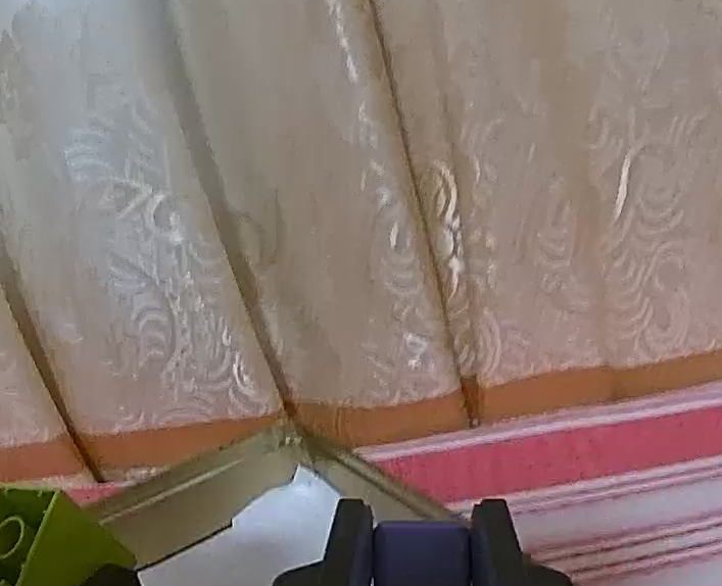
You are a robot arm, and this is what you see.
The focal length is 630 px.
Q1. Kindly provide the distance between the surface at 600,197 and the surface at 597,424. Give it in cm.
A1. Estimated: 13.4 cm.

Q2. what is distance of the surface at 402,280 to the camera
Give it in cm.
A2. The camera is 34.7 cm from the surface at 402,280.

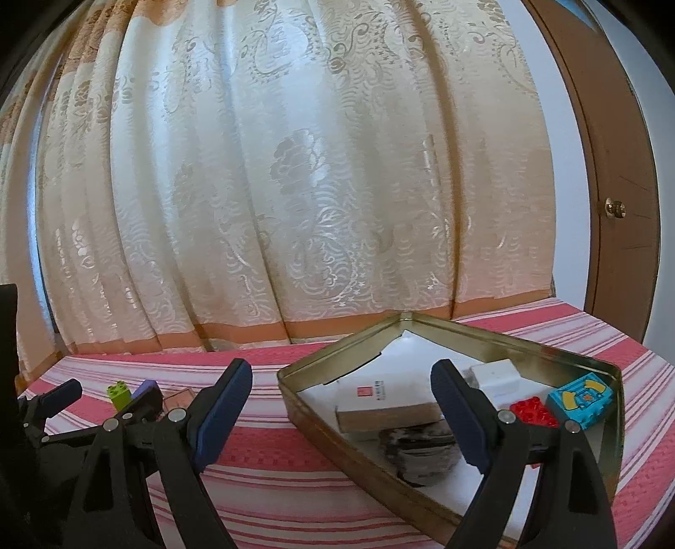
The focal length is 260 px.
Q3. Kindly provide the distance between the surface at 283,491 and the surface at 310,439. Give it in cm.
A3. Estimated: 5.7 cm.

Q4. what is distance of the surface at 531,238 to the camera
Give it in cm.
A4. The camera is 36.0 cm from the surface at 531,238.

